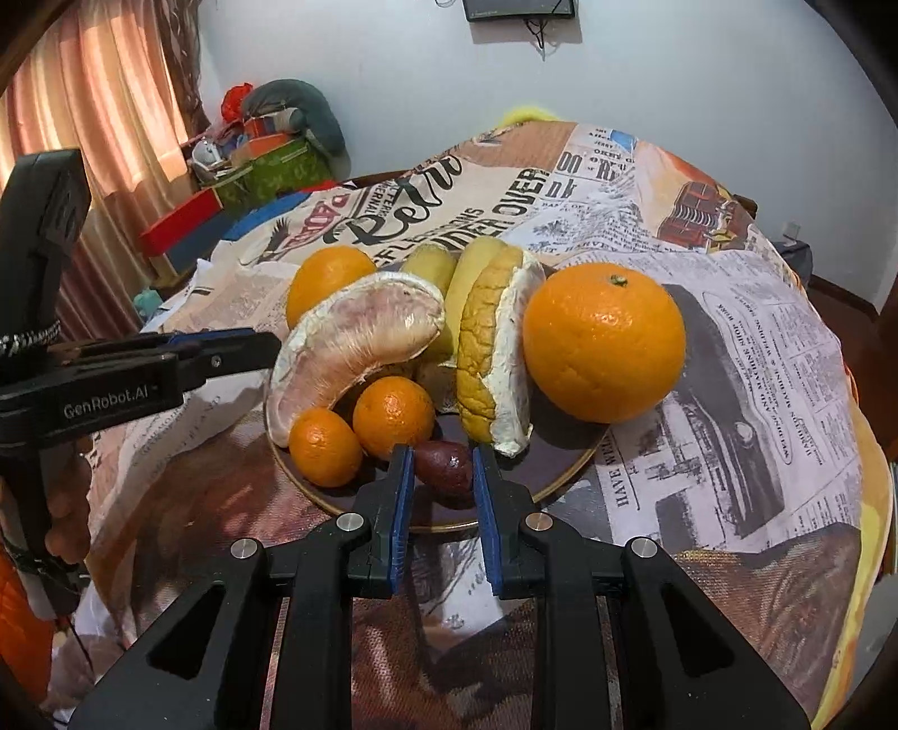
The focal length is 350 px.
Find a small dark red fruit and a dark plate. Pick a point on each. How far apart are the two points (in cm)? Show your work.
Small dark red fruit: pixel (444, 472), depth: about 11.8 cm
Dark plate: pixel (556, 461), depth: about 13.2 cm
Gap in the image plane: about 4.6 cm
Depth gap = 13.2 - 11.8 = 1.4 cm
Distance = sqrt(gap in the image plane^2 + depth gap^2) = sqrt(4.6^2 + 1.4^2) = 4.8 cm
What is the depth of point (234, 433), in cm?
17.9
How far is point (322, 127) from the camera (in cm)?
125.0
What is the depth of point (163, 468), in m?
0.17
